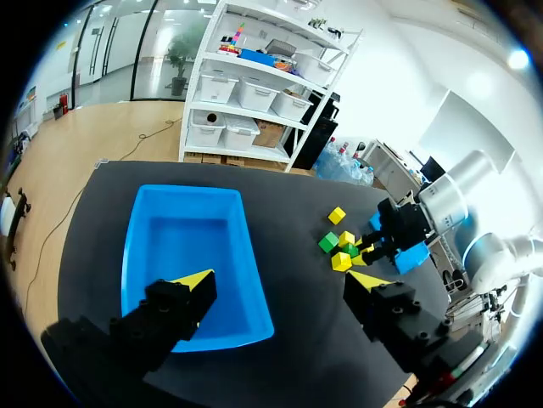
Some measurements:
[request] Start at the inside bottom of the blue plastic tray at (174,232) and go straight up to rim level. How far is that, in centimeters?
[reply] 6.8
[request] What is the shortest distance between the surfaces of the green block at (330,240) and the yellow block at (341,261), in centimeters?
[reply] 1.6
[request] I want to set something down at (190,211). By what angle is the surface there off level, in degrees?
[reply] 86
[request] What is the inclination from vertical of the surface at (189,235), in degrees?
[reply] 89
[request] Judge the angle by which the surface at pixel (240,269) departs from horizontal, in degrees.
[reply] 83
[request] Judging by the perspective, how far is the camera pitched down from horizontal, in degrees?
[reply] 41
